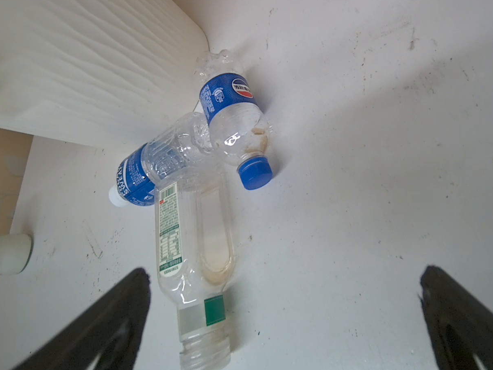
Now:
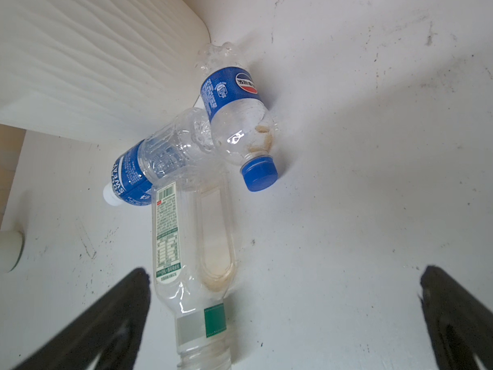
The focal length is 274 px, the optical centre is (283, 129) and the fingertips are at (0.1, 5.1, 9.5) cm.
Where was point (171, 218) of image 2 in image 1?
[173, 216]
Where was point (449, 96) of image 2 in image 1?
[430, 97]
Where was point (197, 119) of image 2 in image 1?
[197, 123]
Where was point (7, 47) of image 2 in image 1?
[19, 59]
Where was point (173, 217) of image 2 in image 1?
[175, 214]
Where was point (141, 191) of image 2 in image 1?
[145, 191]
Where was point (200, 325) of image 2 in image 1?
[201, 316]
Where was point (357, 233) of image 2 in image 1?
[347, 227]
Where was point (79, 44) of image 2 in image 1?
[85, 54]
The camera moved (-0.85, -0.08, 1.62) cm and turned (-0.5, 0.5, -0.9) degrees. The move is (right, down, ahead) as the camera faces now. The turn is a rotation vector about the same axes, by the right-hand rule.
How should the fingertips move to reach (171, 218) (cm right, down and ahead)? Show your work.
Same point in image 1: (173, 216)
Lens distortion: small
Without the rotation = (173, 216) rotated by (0.5, -0.5, 0.9) degrees = (169, 212)
Parallax in y = 212 − 218 = -6 px, too small to triangulate
Depth by eye ≈ 24.4 cm
Right of the camera ≈ -10.0 cm
Down from the camera ≈ 7.4 cm
From the fingertips = (right, down, depth) − fingertips = (-10.0, 7.4, 24.4) − (0.1, 5.1, 9.5) = (-10.1, 2.3, 14.9) cm
Is that point where the fingertips would close? no
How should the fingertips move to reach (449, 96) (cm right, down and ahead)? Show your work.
Same point in image 1: (430, 97)
Lens distortion: small
Without the rotation = (430, 97) rotated by (0.5, -0.5, 0.9) degrees = (428, 97)
Parallax in x = 428 − 449 = -21 px
Pixels from centre = 428 − 283 = 145 px
Depth = (focal length × move right − pixels from centre × move ahead) / parallax = (274 × (-0.85) − 145 × 1.62) / (-21) = (-232.9 − 234.9) / (-21) = -467.8 / (-21) = 22.3 cm
Right of the camera ≈ 13.5 cm
Down from the camera ≈ -2.5 cm
From the fingertips = (right, down, depth) − fingertips = (13.5, -2.5, 22.3) − (0.1, 5.1, 9.5) = (13.4, -7.6, 12.8) cm
Is that point where the fingertips would close? no
